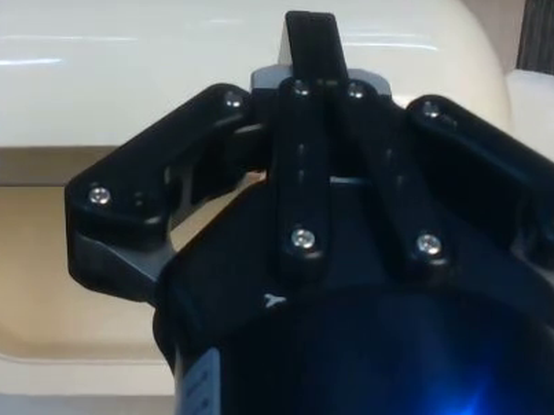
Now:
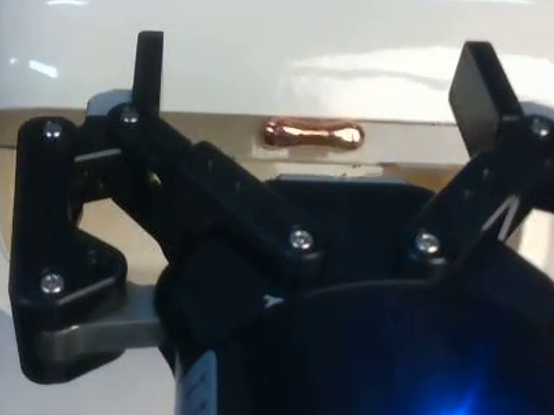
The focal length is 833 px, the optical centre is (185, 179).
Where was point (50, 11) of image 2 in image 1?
out of view
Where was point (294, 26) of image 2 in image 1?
[209, 74]
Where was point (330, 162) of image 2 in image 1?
hidden
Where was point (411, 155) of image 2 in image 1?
hidden
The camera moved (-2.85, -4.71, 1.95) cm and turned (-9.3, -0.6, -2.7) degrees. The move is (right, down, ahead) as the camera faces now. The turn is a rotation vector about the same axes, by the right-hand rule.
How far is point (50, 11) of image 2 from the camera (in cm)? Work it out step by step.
Same point in image 1: out of view, so can't triangulate
Depth by eye ≈ 37.0 cm
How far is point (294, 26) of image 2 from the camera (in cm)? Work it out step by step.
Same point in image 1: (209, 74)
Lens distortion: small
Corrected for the turn = (209, 74) rotated by (9.3, 0.6, 2.7) degrees = (227, -66)
Shift in y = -66 − 26 = -92 px
Pixels from centre = -66 − 179 = -245 px
Depth = (focal length × move down − pixels from centre × move ahead) / shift = (833 × (-4.71) − (-245) × 1.95) / (-92) = (-3923.43 − (-477.75)) / (-92) = -3445.68 / (-92) = 37.5 cm
